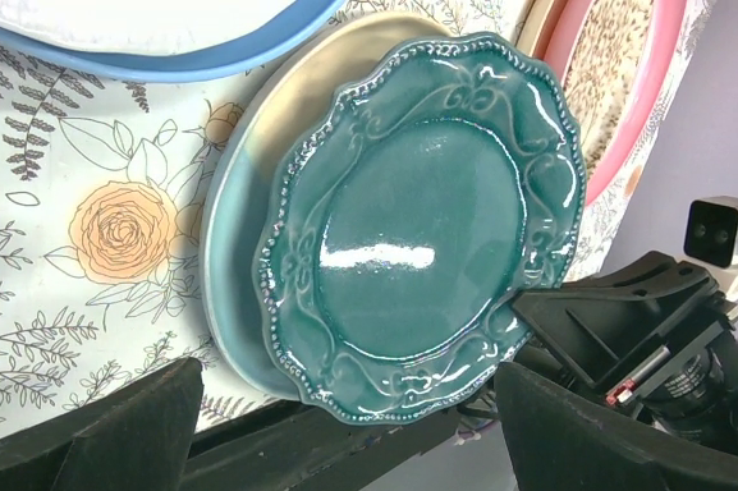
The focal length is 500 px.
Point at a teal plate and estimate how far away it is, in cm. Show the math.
Pixel: (429, 203)
Opposite edges: (313, 402), (521, 55)
Size in the image = sqrt((521 - 313)**2 + (402 - 55)**2) = 405 px
True size ~ 19.3 cm
Distance = focal length * true size / size in the image = 500 * 19.3 / 405 = 23.8 cm
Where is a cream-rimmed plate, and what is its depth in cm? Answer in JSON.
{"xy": [294, 99], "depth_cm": 20.3}
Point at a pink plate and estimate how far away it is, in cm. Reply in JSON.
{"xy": [659, 50], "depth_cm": 39.4}
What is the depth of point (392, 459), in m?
0.455
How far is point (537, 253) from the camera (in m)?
0.303
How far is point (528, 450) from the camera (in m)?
0.122
